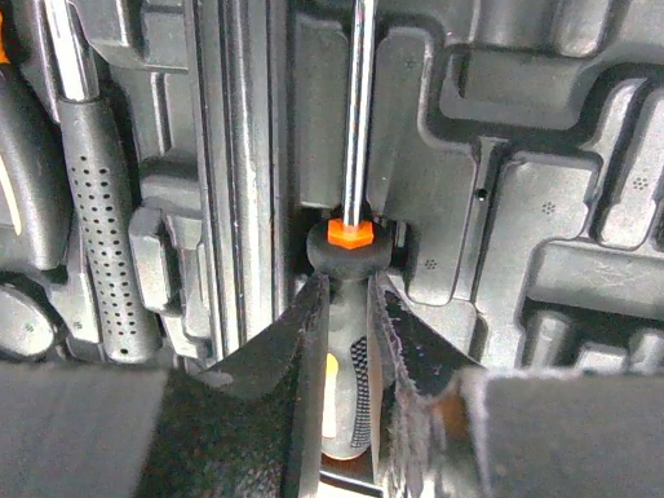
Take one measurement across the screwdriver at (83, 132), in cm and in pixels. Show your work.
True size ≈ 1.6 cm
Opposite edges: (62, 137), (115, 126)
Size in pixels = √((115 − 62)² + (137 − 126)²) = 54 px
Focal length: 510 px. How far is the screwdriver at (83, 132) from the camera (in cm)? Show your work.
Distance = focal length × true size / size in pixels = 510 × 1.6 / 54 = 15.1 cm
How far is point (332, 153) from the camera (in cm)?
13.4
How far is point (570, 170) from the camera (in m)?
0.124
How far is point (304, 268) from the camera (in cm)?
15.8
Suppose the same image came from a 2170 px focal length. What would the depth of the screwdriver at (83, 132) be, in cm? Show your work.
Distance = focal length × true size / size in pixels = 2170 × 1.6 / 54 = 64.3 cm
